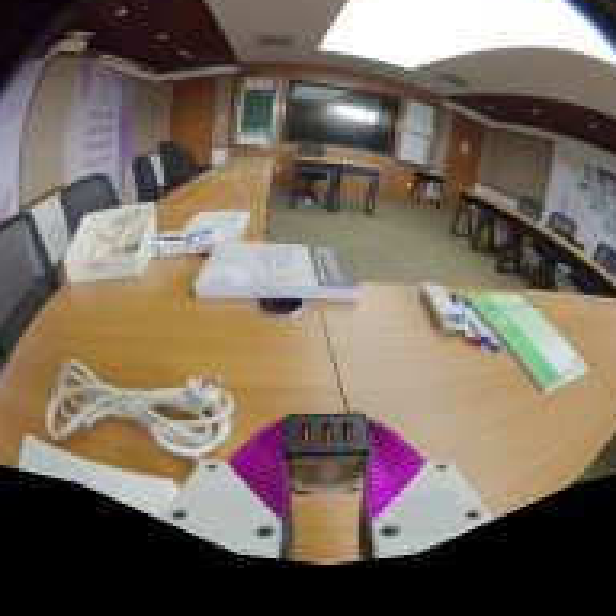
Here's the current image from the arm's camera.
Say the depth of pixel (312,242).
Answer: approx. 279 cm
What's the length of the vector from pixel (197,145) to pixel (184,338)?
Answer: approx. 560 cm
What's the distance from my viewpoint to pixel (197,145)?
Answer: approx. 450 cm
